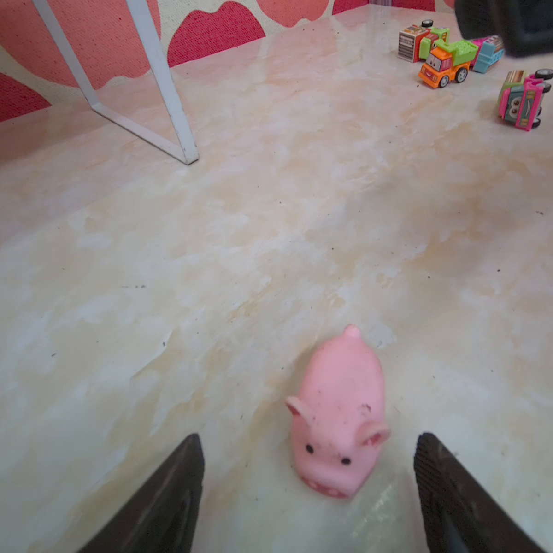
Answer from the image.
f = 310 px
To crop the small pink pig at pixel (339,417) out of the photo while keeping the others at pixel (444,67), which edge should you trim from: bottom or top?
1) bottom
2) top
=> 1)
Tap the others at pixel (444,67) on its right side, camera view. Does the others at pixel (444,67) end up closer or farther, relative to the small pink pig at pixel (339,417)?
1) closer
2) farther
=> 1)
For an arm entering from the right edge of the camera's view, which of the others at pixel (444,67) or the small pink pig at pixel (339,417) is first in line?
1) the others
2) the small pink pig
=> 1)
